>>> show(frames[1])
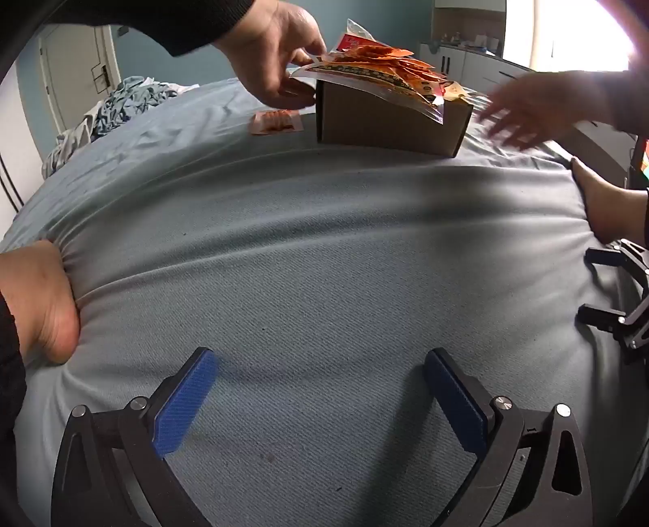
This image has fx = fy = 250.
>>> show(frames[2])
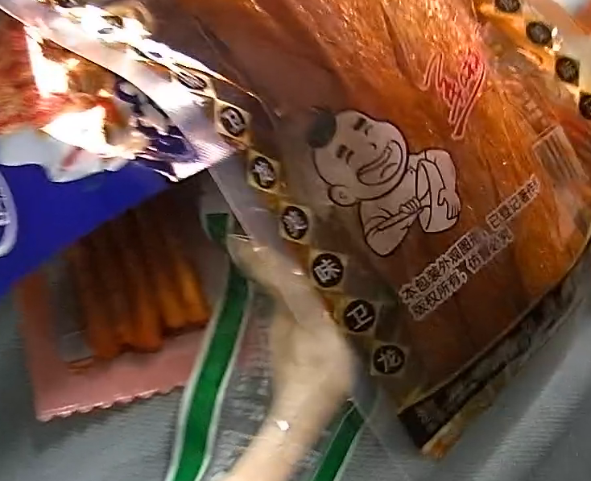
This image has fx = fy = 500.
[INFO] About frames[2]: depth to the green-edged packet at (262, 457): 11.5 cm
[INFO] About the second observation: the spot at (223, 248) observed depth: 14.0 cm
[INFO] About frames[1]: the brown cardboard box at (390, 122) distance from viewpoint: 20.0 cm
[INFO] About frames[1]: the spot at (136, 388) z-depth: 9.4 cm
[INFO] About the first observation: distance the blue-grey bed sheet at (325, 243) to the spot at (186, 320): 8.9 cm
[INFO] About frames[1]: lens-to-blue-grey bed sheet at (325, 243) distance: 14.6 cm
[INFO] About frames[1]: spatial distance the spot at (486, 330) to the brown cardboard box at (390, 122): 19.9 cm
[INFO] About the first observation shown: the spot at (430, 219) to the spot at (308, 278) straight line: 9.7 cm
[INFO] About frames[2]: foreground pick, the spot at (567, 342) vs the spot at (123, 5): the spot at (123, 5)
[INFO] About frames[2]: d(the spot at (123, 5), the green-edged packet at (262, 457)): 12.2 cm
